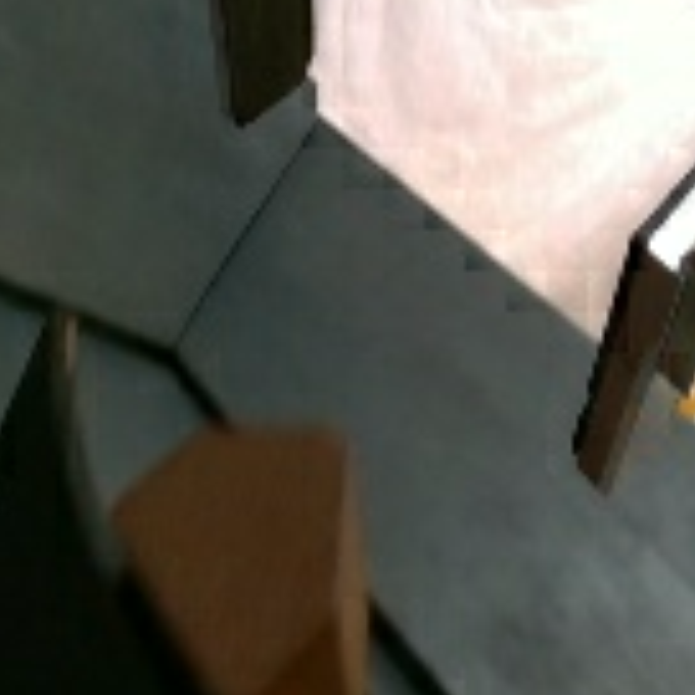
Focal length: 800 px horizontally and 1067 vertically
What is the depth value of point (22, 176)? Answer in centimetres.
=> Close to 40.0 cm.
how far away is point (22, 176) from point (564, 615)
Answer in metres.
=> approx 0.305 m
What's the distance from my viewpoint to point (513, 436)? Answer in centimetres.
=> It's about 42.8 cm away.
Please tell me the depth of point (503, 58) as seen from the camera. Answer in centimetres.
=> That's 65.4 cm.
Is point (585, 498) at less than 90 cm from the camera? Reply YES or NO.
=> YES
